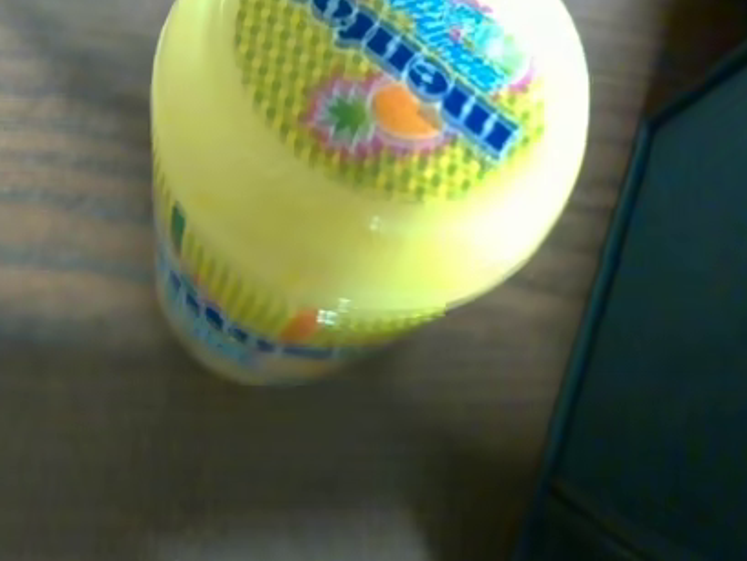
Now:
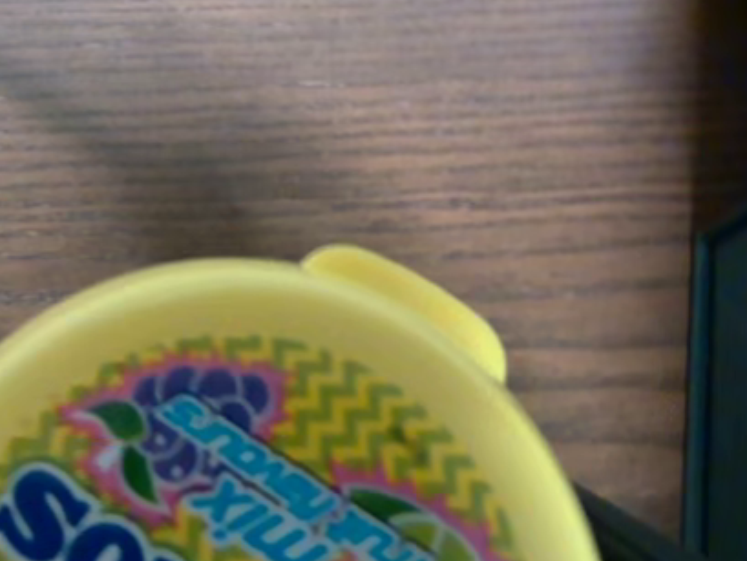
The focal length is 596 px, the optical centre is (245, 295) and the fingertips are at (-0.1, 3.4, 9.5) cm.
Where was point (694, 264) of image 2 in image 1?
[640, 151]
